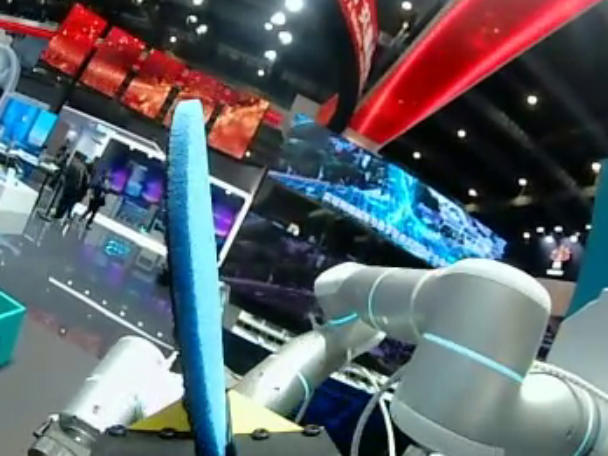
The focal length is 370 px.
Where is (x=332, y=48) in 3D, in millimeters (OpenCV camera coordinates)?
(537, -2727, 5172)

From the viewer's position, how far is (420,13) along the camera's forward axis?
13.904ft

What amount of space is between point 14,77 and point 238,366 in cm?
547.7

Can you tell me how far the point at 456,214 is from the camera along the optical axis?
252.1cm

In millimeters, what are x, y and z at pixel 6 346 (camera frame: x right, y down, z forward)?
(-584, 232, 531)

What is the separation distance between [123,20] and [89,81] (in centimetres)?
145.1

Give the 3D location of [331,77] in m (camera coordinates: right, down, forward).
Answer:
(0.547, -2.587, 6.045)

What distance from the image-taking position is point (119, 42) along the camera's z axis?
5.994 meters

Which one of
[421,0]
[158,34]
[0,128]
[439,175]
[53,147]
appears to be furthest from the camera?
[439,175]

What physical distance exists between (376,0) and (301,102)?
108.65 inches

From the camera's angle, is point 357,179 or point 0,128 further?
point 0,128

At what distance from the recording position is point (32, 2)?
516.3 cm

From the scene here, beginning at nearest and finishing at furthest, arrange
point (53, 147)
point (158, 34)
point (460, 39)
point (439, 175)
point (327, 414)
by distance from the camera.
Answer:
1. point (327, 414)
2. point (460, 39)
3. point (53, 147)
4. point (158, 34)
5. point (439, 175)

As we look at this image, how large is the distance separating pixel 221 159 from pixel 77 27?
4.158 metres

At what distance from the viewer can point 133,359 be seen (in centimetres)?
47.3

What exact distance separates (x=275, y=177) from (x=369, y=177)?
616 mm

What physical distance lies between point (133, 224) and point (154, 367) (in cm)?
602.7

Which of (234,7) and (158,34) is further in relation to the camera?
(158,34)

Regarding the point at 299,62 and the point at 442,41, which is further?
the point at 299,62

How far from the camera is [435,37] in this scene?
3748 mm

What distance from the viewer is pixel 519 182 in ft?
20.584

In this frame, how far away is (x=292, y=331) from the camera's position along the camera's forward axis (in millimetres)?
2339

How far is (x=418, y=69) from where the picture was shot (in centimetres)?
436.1
